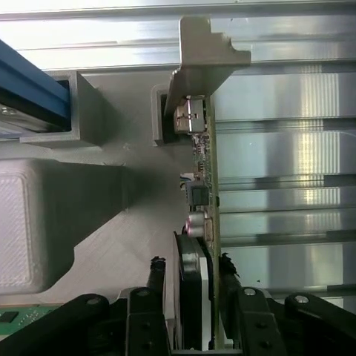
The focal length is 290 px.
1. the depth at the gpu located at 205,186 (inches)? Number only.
5.2
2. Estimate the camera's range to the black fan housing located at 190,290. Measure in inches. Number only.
4.7
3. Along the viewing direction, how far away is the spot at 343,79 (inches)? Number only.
7.8
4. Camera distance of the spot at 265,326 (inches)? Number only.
3.2
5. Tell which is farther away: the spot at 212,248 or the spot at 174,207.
spot at 174,207
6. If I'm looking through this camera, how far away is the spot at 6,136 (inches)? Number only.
6.8
